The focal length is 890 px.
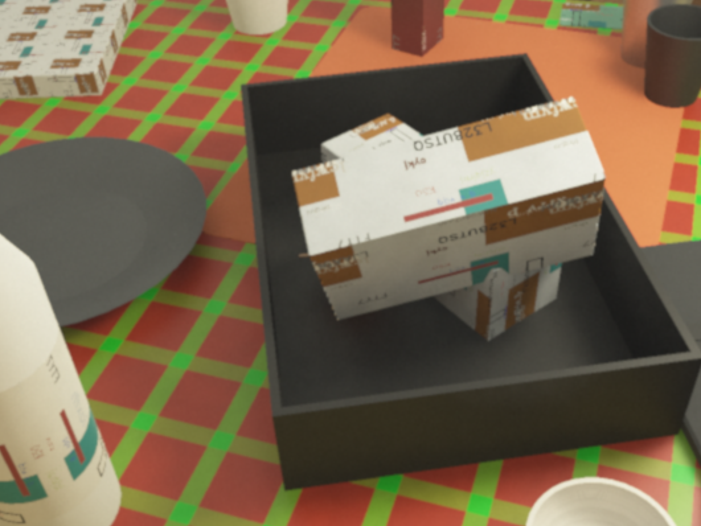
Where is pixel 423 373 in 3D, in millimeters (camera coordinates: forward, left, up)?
(628, -52, -78)

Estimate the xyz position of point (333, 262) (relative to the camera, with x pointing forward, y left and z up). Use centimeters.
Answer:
(55.2, 1.0, 0.0)

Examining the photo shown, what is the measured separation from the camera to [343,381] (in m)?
0.625

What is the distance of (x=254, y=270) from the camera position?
72.5 cm

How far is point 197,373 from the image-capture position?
0.643 metres

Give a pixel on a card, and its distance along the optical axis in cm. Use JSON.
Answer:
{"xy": [591, 16], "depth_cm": 102.5}

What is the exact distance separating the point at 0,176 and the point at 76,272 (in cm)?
15.4

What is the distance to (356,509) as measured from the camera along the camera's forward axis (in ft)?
1.809

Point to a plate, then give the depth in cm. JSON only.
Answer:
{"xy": [89, 217], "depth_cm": 78.1}

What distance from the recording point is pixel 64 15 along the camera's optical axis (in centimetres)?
103.0

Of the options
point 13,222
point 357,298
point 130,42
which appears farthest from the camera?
point 130,42

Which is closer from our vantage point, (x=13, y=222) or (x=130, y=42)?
(x=13, y=222)

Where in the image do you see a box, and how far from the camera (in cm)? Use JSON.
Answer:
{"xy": [453, 208], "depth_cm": 53.8}

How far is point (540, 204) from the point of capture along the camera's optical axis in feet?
1.777

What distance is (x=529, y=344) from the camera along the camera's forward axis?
2.113 ft

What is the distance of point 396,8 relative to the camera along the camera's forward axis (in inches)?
37.47

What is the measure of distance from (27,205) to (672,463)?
57.5 cm

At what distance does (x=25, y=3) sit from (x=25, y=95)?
0.177 m

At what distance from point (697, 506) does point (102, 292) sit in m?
0.455
